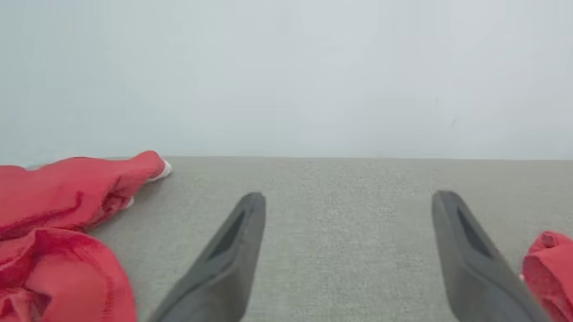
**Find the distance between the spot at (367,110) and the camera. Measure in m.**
about 0.634 meters

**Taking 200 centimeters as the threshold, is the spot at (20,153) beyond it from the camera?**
no

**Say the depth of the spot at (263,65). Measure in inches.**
about 24.2 inches

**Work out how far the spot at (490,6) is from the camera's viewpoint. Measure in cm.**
about 56.8 centimeters

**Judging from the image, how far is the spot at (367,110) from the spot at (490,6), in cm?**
about 23.1 centimeters

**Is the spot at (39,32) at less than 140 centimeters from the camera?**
yes

